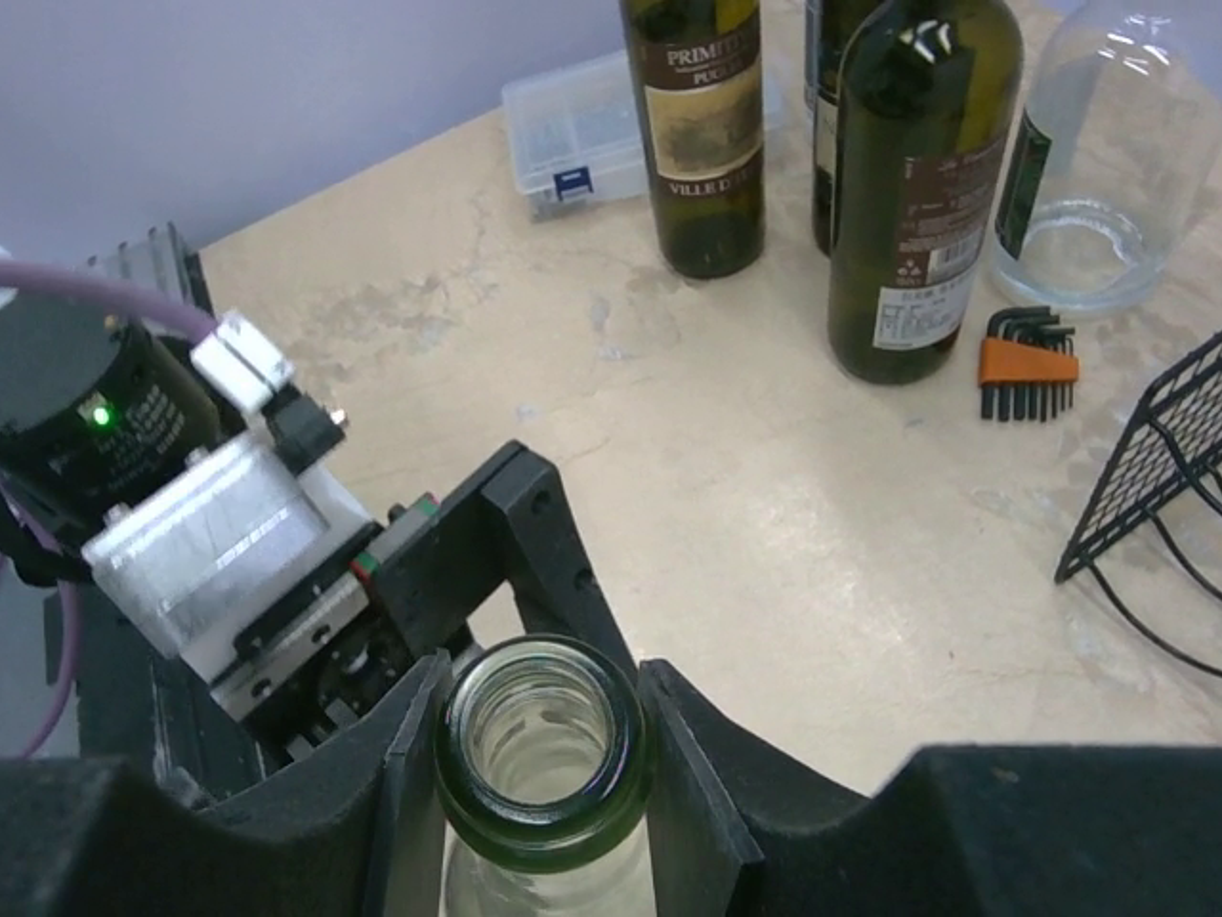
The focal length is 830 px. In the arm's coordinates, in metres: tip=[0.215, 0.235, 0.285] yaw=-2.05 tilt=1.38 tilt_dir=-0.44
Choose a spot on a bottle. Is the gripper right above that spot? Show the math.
Bottle: at (930, 67)
Spot straight below the gripper: (689, 915)
Gap right in the image ≈ 0.147 m
Gap up in the image ≈ 0.272 m
Image right, in the arm's axes = (cos(yaw), sin(yaw)) = (cos(-2.05), sin(-2.05)) = (-0.461, -0.887)
Image up, in the arm's axes = (-sin(yaw), cos(yaw)) = (0.887, -0.461)
Move = gap right · image right + gap up · image up = 0.147 · (-0.461, -0.887) + 0.272 · (0.887, -0.461) = (0.173, -0.256) m
Target = tip + move = (0.215, 0.235) + (0.173, -0.256) = (0.388, -0.021) m
Length of the move = √(0.173² + (-0.256)²) = 0.309 m
Lined up (within 0.02 m)? 0.309 ≥ 0.02, so no
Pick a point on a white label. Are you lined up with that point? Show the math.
White label: at (919, 314)
Spot straight below the gripper: (689, 915)
Gap right in the image ≈ 0.156 m
Gap up in the image ≈ 0.264 m
Image right, in the arm's axes = (cos(yaw), sin(yaw)) = (cos(-2.05), sin(-2.05)) = (-0.461, -0.887)
Image up, in the arm's axes = (-sin(yaw), cos(yaw)) = (0.887, -0.461)
Move = gap right · image right + gap up · image up = 0.156 · (-0.461, -0.887) + 0.264 · (0.887, -0.461) = (0.162, -0.260) m
Target = tip + move = (0.215, 0.235) + (0.162, -0.260) = (0.377, -0.025) m
Length of the move = √(0.162² + (-0.260)²) = 0.306 m
Lined up (within 0.02 m)? 0.306 ≥ 0.02, so no
